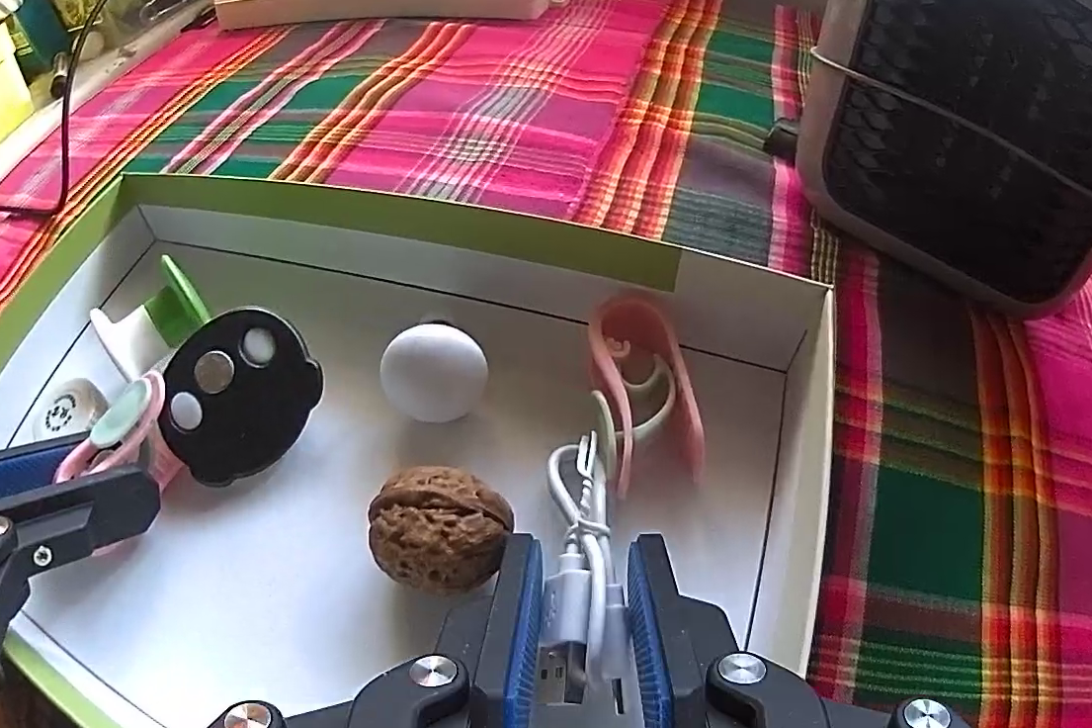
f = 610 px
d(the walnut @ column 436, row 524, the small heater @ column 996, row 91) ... 7.1 in
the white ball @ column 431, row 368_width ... 1.0 in
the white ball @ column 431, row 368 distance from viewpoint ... 5.3 in
